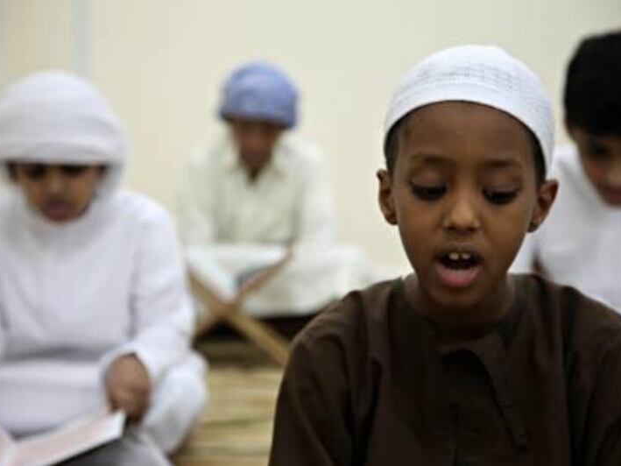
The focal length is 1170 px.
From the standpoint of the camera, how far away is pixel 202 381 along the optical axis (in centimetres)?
303

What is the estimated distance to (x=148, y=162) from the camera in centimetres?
571

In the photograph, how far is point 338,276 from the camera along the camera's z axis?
445 centimetres

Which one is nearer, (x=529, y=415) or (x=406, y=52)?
(x=529, y=415)

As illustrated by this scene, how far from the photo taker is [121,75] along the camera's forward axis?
5.61 meters

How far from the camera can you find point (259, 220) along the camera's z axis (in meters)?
4.84

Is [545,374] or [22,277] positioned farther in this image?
[22,277]

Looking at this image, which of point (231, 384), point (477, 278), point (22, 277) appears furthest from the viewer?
point (231, 384)

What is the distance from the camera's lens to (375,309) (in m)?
1.51

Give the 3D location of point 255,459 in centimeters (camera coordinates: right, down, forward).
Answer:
(-14, 56, 289)

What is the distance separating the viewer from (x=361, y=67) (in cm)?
562

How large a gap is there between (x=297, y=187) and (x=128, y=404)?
2400 mm

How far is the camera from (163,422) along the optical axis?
2.71 m

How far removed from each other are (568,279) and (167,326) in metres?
0.98

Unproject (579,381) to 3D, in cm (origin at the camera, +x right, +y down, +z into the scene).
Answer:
(33, 18, 146)

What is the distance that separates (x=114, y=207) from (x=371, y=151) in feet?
9.83

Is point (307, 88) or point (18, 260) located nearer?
point (18, 260)

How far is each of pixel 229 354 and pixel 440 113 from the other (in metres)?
3.13

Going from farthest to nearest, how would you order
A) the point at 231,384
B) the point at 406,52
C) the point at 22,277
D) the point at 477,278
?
the point at 406,52 → the point at 231,384 → the point at 22,277 → the point at 477,278

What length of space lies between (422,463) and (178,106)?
4438 millimetres

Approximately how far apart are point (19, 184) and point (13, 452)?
2.15 ft

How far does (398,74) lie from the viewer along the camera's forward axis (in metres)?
5.57

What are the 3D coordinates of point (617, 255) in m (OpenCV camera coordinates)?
(0.75, 0.05, 2.84)
